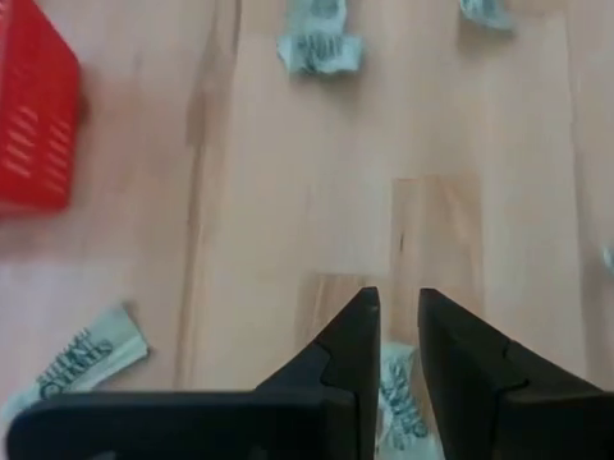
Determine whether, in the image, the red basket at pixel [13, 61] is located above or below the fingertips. Above.
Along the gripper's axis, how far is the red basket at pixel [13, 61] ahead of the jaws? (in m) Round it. About 0.10 m.
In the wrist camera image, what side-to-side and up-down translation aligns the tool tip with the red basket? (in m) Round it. 0.16 m to the left, then 0.07 m up.
